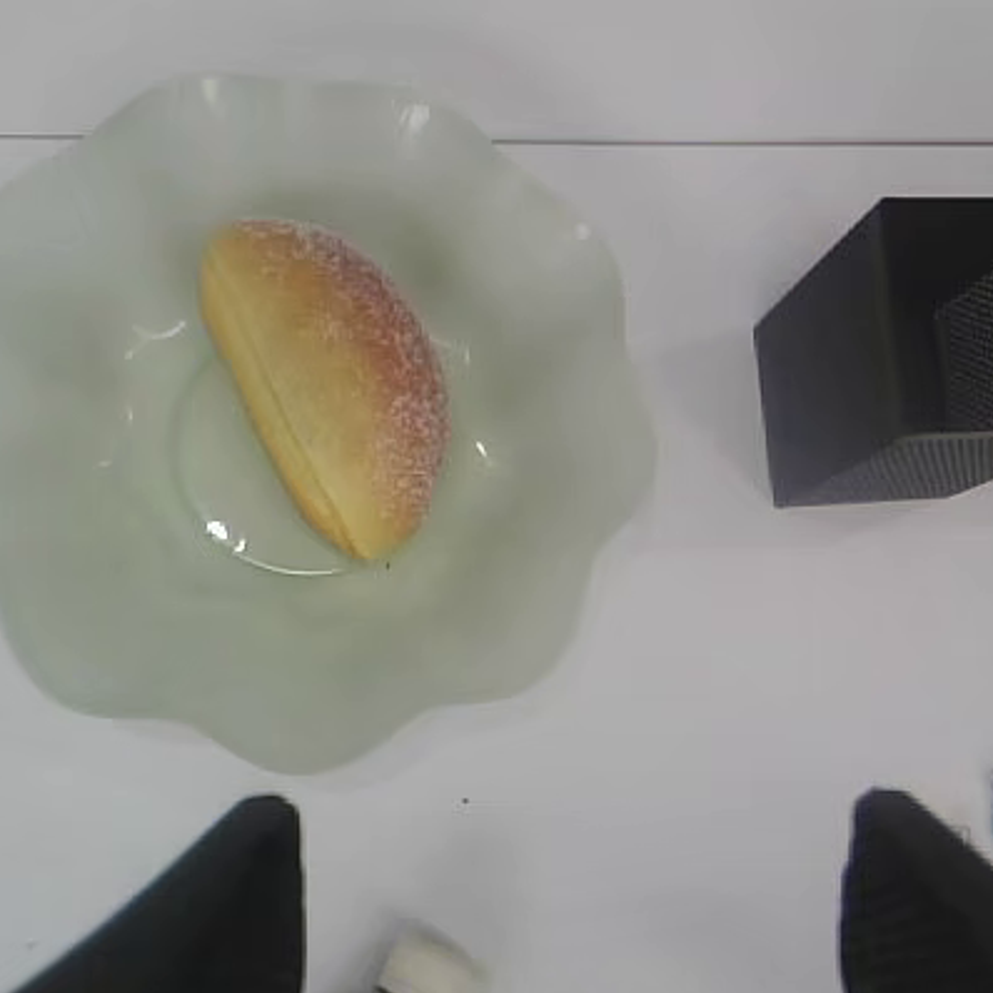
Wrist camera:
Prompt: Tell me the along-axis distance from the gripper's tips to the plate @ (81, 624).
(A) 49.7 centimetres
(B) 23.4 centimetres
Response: (B)

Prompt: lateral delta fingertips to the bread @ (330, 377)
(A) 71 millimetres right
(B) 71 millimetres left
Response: (B)

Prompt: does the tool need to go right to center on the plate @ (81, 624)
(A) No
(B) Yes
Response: (A)

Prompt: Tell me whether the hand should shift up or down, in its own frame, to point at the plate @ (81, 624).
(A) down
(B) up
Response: (A)

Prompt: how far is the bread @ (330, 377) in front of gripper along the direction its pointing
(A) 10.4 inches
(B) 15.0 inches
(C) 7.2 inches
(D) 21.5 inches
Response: (A)

